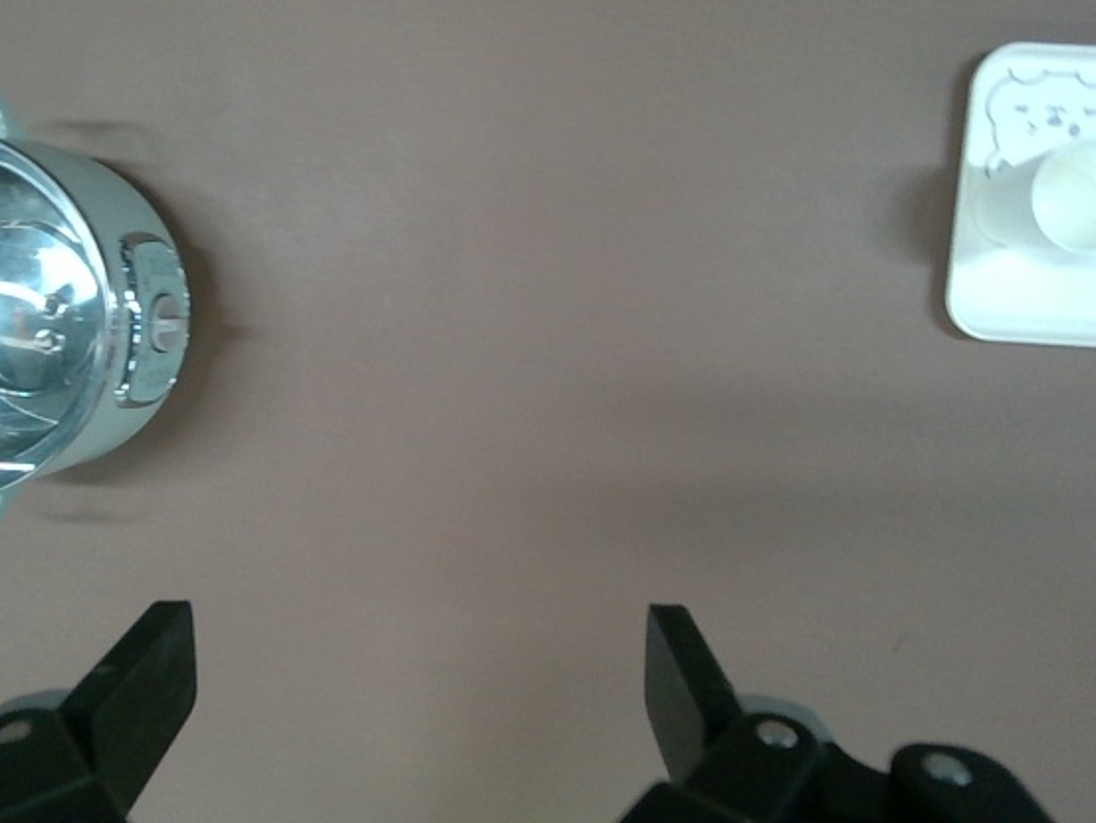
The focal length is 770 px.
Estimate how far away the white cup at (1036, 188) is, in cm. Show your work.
Real size ~ 5.9 cm
Endpoints: (1036, 157), (1036, 246)
Apparent size = 246 - 157 = 89 px
Depth = focal length * real size / apparent size = 770 * 5.9 / 89 = 51.0 cm
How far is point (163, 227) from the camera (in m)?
0.582
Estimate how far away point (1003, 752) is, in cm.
62.4
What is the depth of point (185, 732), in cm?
65.1
